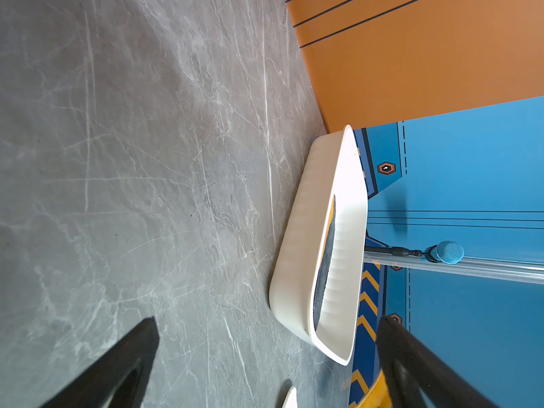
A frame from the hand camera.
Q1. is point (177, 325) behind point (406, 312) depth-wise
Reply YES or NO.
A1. NO.

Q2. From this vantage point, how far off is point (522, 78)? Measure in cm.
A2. Around 37.2 centimetres.

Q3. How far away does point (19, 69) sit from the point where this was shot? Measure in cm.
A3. 11.8 centimetres.

